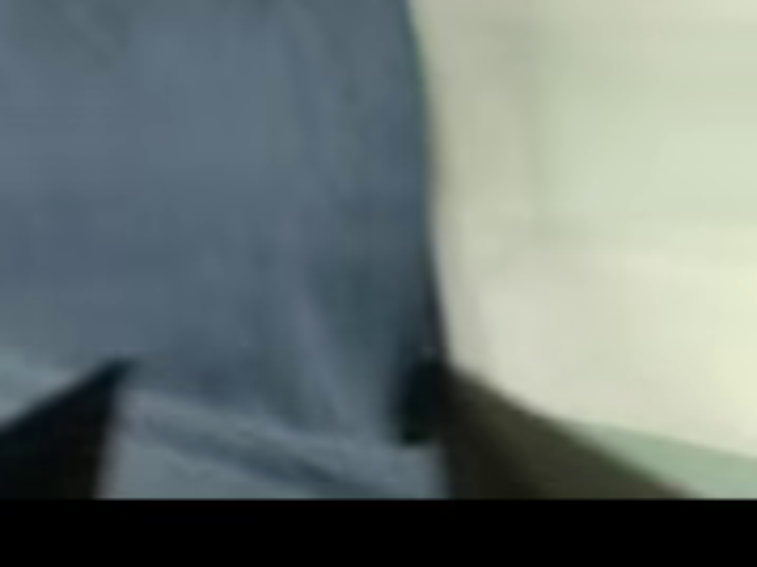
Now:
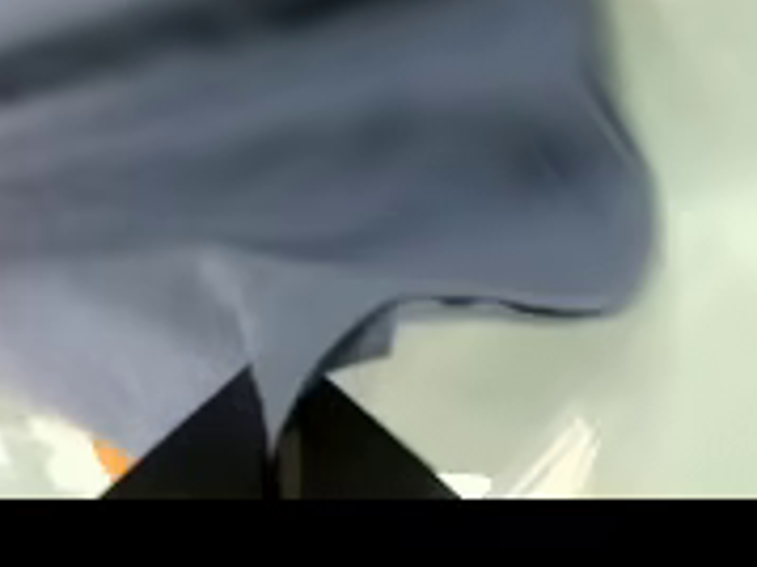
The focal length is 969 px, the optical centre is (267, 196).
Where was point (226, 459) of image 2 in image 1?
on the gripper
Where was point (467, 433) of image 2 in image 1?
out of view
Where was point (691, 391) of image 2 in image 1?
out of view
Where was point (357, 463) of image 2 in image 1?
on the gripper
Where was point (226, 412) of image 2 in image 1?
on the gripper
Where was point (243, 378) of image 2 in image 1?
on the gripper
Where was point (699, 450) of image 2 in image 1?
out of view
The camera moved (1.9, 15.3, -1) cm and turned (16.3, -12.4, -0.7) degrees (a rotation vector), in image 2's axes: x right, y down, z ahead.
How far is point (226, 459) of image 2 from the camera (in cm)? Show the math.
Match in image 1: it moves with the camera, so can't triangulate
Depth ≈ 14.4 cm
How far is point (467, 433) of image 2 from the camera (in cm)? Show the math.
Match in image 1: out of view, so can't triangulate
Depth ≈ 25.5 cm
